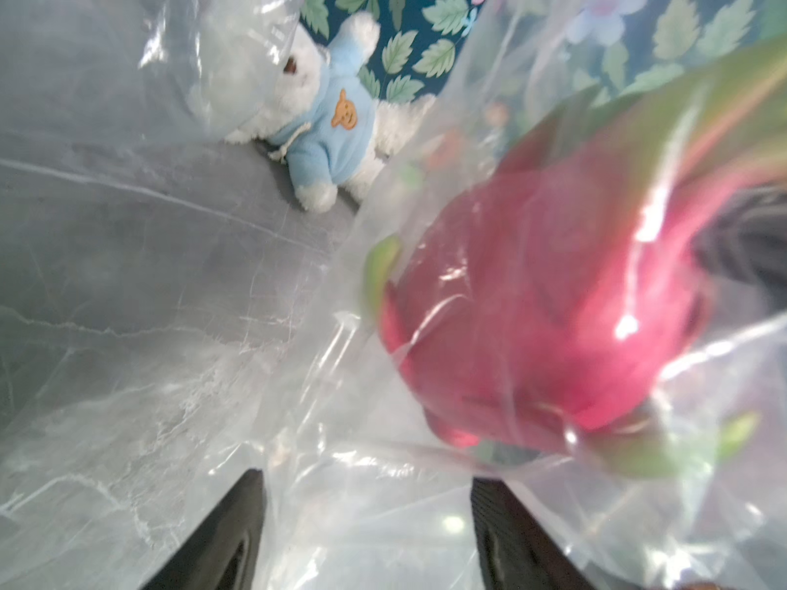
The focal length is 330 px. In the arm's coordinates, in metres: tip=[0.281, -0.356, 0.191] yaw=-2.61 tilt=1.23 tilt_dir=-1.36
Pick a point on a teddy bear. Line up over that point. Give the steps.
Teddy bear: pixel (333, 132)
Where the gripper would land: (184, 523)
Gap right in the picture ≈ 0.021 m
Gap up in the picture ≈ 0.338 m
Picture right, in the arm's axes = (cos(yaw), sin(yaw)) = (cos(-2.61), sin(-2.61)) = (-0.862, -0.507)
Picture up, in the arm's axes = (-sin(yaw), cos(yaw)) = (0.507, -0.862)
Move = gap right × picture right + gap up × picture up = 0.021 × (-0.862, -0.507) + 0.338 × (0.507, -0.862) = (0.153, -0.302) m
New position = tip + move = (0.281, -0.356) + (0.153, -0.302) = (0.434, -0.658) m
Distance to move = √(0.153² + (-0.302)²) = 0.339 m
Lined up to begin with (within 0.02 m)? 0.339 ≥ 0.02, so no
